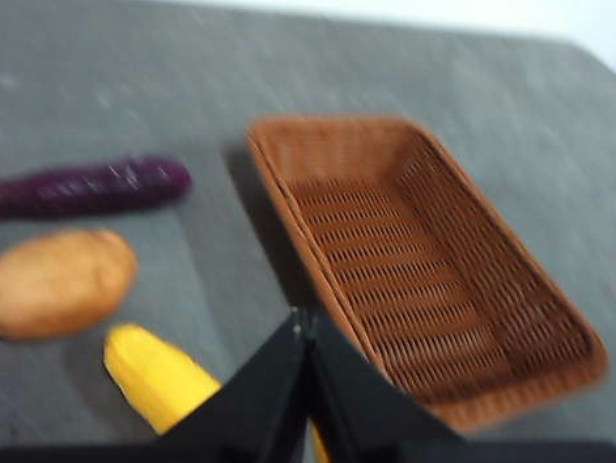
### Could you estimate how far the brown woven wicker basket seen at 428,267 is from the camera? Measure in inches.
About 21 inches

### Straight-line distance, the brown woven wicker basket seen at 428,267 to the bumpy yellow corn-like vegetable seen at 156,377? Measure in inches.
About 11 inches

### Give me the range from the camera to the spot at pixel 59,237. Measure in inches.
About 14 inches

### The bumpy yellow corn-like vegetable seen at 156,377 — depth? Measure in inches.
About 13 inches

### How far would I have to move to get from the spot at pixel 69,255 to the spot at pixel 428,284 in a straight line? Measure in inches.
About 11 inches

